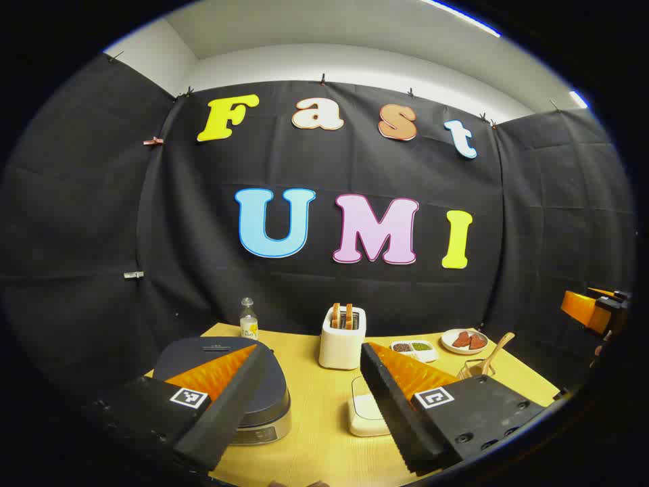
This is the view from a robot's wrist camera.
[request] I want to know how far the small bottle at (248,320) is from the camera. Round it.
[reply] 68 cm
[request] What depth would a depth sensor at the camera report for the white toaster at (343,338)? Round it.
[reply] 54 cm
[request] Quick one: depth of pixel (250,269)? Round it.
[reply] 84 cm
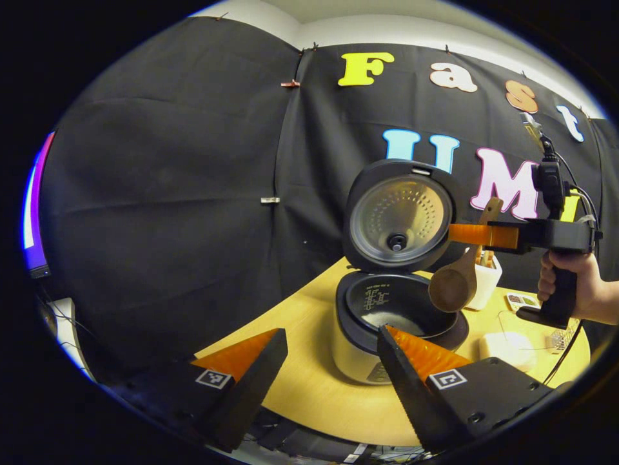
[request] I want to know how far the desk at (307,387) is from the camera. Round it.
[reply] 26 cm
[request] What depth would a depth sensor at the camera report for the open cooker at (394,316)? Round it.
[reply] 40 cm
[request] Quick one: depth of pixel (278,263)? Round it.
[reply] 105 cm
